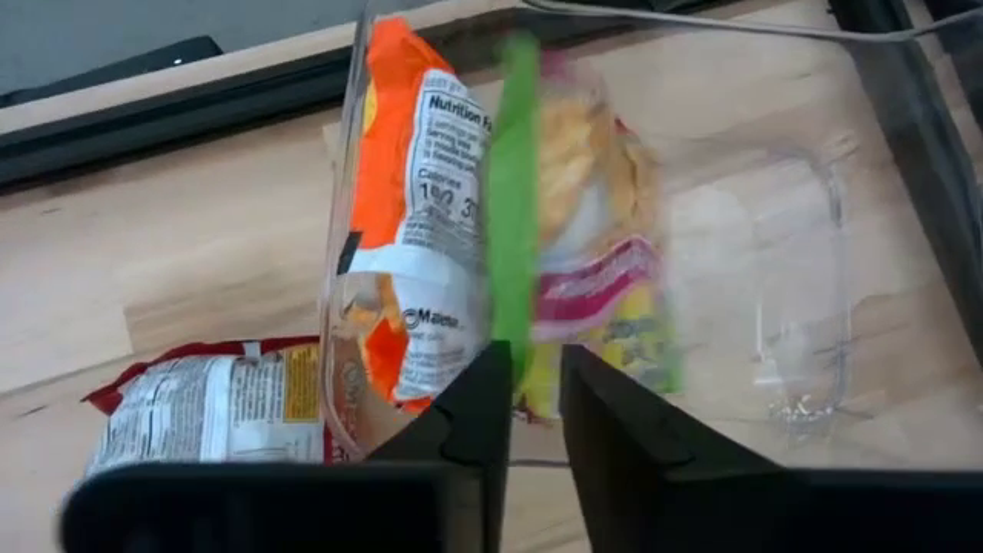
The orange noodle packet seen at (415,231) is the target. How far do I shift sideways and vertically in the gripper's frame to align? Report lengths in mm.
left: 31 millimetres, up: 21 millimetres
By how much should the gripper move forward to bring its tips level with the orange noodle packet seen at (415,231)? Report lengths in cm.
3.5 centimetres
